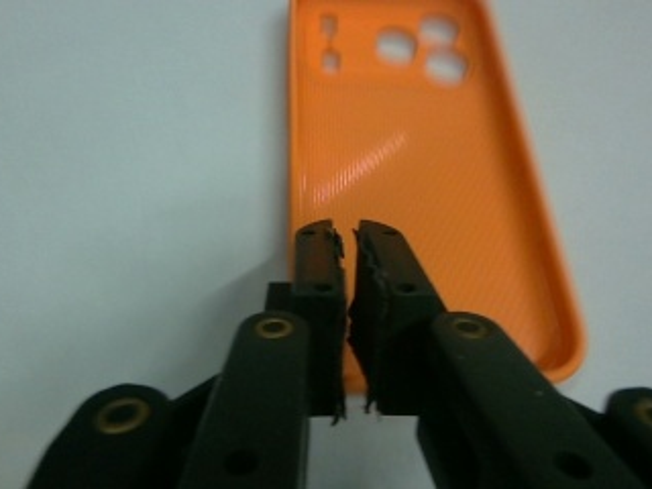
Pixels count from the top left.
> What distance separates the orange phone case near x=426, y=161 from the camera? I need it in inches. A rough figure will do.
6 in
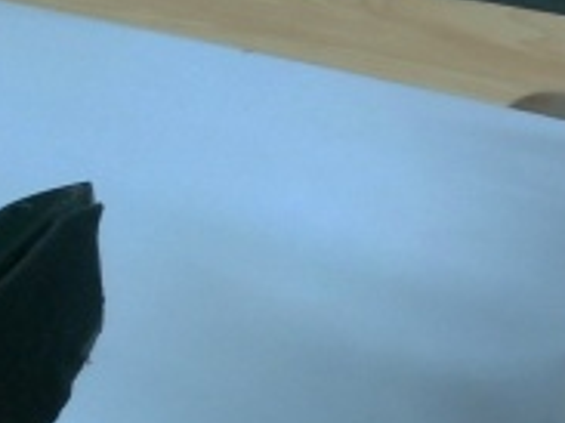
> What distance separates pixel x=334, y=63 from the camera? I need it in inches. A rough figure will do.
14 in
